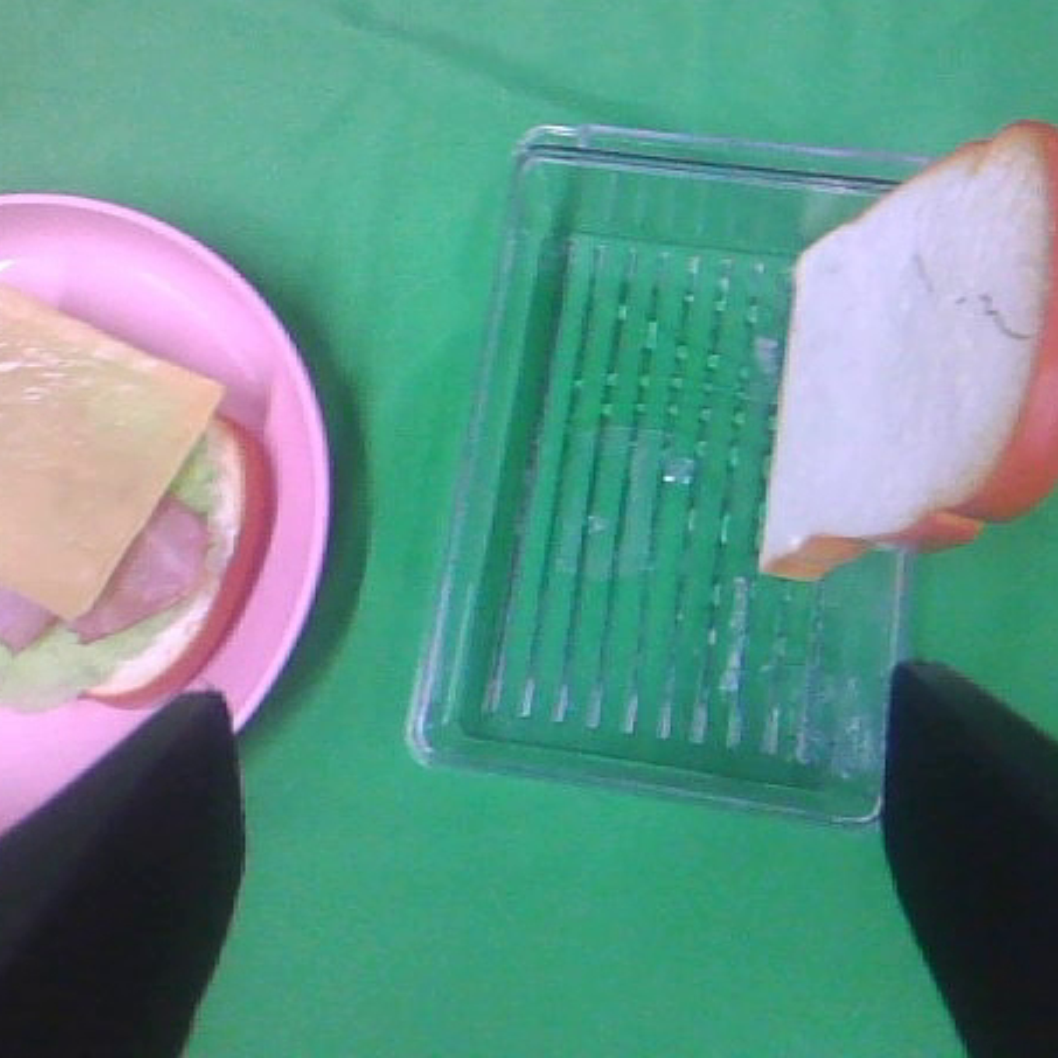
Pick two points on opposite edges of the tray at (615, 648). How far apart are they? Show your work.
True span: about 21.1 cm
Edge pixels: (640, 788), (735, 141)
Apparent span = sqrt((735 - 640)^2 + (788 - 141)^2) = 654 px
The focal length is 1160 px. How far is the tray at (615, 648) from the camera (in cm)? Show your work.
Depth = focal length * true span / apparent span = 1160 * 21.1 / 654 = 37.4 cm
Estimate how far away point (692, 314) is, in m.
0.405
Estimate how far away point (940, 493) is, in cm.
27.9
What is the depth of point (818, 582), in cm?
37.7
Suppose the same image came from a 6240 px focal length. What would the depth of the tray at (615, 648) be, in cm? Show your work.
Depth = focal length * true span / apparent span = 6240 * 21.1 / 654 = 201.3 cm
